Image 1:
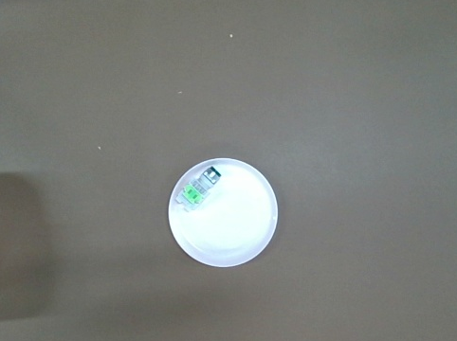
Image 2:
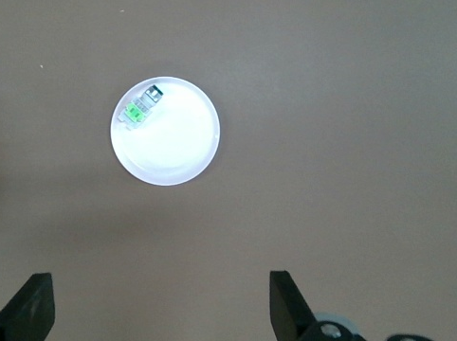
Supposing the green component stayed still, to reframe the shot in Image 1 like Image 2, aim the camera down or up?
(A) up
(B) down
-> B
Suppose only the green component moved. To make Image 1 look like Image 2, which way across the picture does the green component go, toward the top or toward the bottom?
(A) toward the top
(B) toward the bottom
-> A
